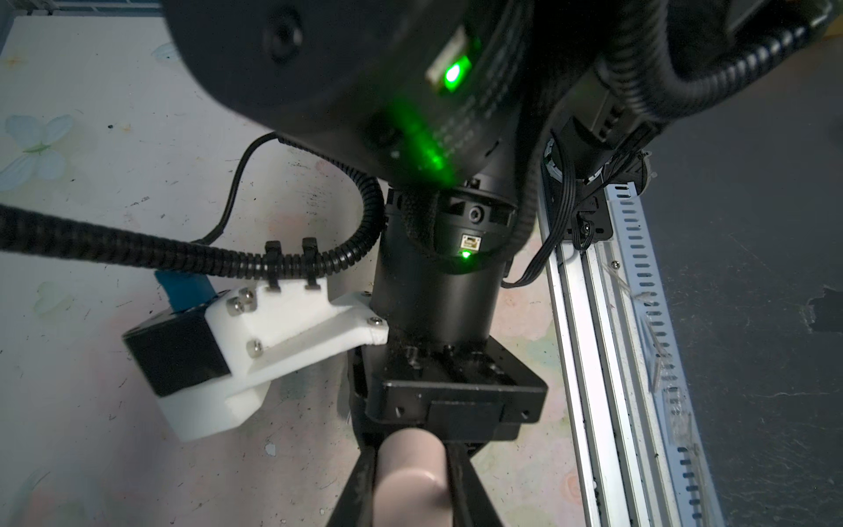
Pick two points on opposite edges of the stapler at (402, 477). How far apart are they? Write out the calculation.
Physical size ≈ 2.0 cm
Opposite edges: (375, 477), (448, 477)
Size in the image = 448 - 375 = 73 px
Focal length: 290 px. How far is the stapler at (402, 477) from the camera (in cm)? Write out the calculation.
Depth = focal length * physical size / size in the image = 290 * 2.0 / 73 = 7.9 cm
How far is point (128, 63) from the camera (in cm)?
40.2
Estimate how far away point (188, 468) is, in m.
0.284
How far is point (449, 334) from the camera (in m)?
0.125
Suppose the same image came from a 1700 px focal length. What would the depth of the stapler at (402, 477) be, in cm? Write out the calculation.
Depth = focal length * physical size / size in the image = 1700 * 2.0 / 73 = 46.6 cm
